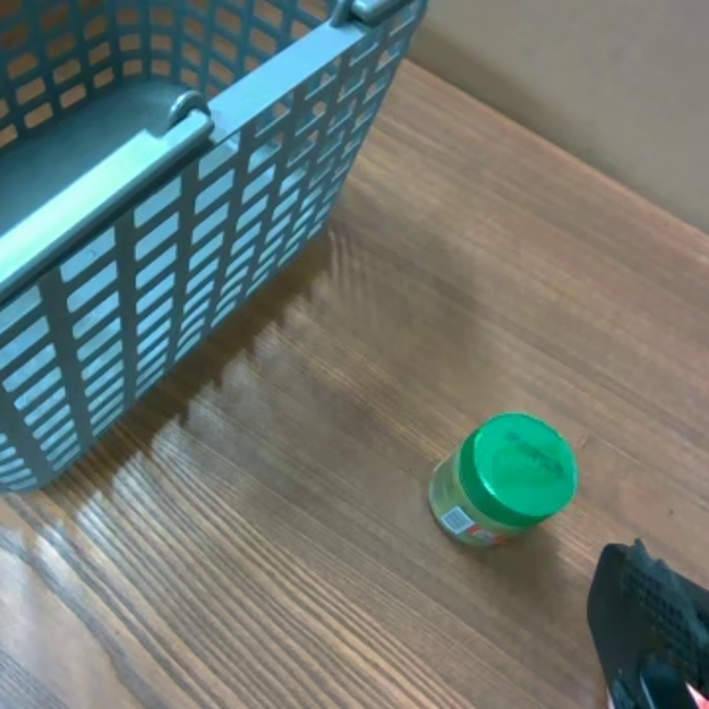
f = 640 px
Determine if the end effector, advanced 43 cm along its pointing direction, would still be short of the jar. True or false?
False.
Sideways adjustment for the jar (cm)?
13.6 cm to the right.
